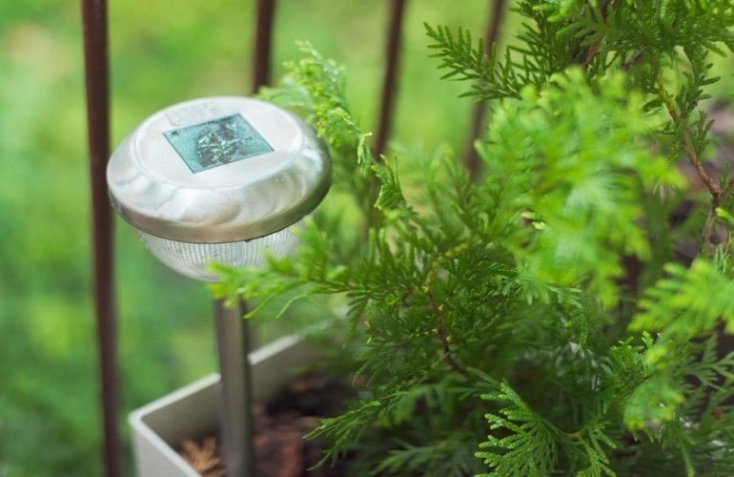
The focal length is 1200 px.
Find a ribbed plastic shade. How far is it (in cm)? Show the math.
Location: (219, 253)
Endpoints: (154, 255), (297, 243)
Size in pixels = √((297 − 154)² + (255 − 243)²) = 144 px
Actual size ≈ 7.8 cm
Distance = focal length × actual size / size in pixels = 1200 × 7.8 / 144 = 65.0 cm
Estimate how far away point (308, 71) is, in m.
0.67
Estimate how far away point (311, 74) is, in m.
0.67
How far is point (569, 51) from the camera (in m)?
0.67
